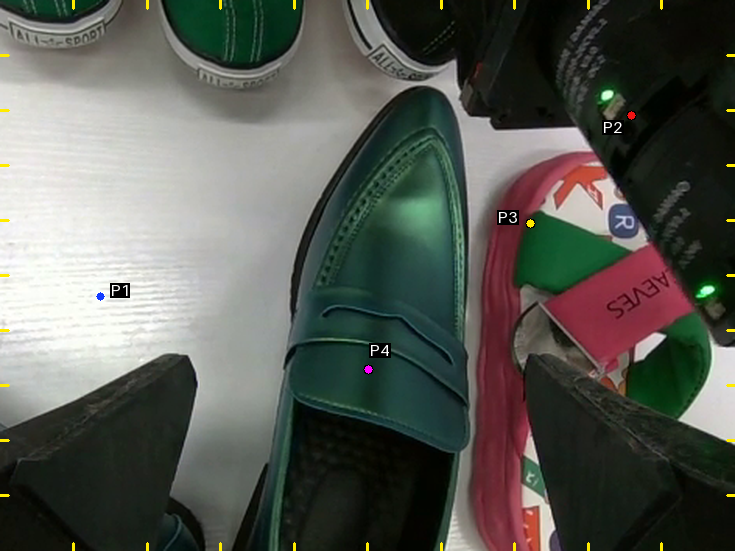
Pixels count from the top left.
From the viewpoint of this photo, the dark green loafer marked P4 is 25.4 cm away.
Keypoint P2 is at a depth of 15.0 cm.
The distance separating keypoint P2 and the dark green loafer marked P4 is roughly 14.6 cm.
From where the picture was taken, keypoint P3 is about 34.7 cm away.
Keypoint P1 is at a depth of 30.9 cm.
